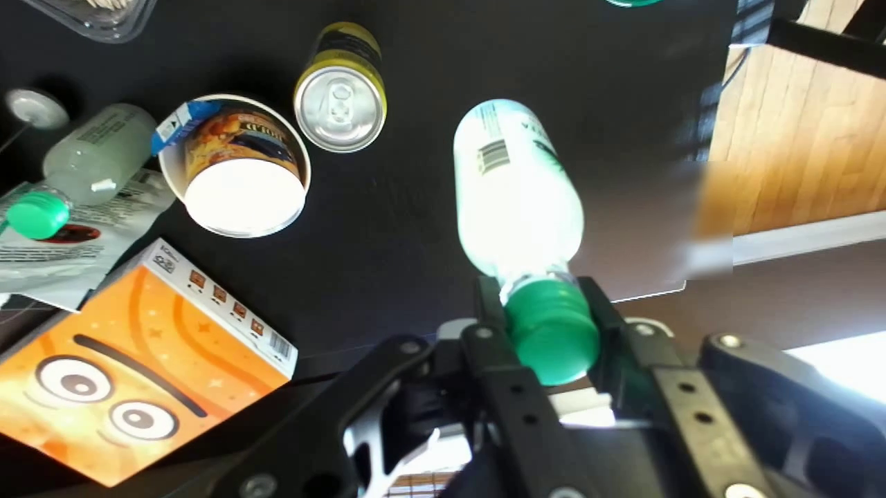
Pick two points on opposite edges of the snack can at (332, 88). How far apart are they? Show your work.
Actual span ≈ 5.4 cm
Edges: (295, 93), (382, 82)
Apparent span = √((382 - 295)² + (93 - 82)²) = 88 px
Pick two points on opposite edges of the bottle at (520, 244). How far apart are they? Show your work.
Actual span ≈ 4.5 cm
Edges: (477, 267), (582, 214)
Apparent span = √((582 - 477)² + (267 - 214)²) = 118 px
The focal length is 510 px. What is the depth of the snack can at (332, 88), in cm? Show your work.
Distance from the camera = focal length × actual span / apparent span = 510 × 5.4 / 88 = 31.3 cm
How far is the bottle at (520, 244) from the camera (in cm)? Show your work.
Distance from the camera = focal length × actual span / apparent span = 510 × 4.5 / 118 = 19.4 cm
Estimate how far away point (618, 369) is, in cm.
13.0
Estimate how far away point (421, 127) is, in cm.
48.0
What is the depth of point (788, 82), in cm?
140.1
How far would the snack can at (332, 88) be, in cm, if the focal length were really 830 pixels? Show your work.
Distance from the camera = focal length × actual span / apparent span = 830 × 5.4 / 88 = 50.9 cm
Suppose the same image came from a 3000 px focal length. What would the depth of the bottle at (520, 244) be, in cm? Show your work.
Distance from the camera = focal length × actual span / apparent span = 3000 × 4.5 / 118 = 114.4 cm
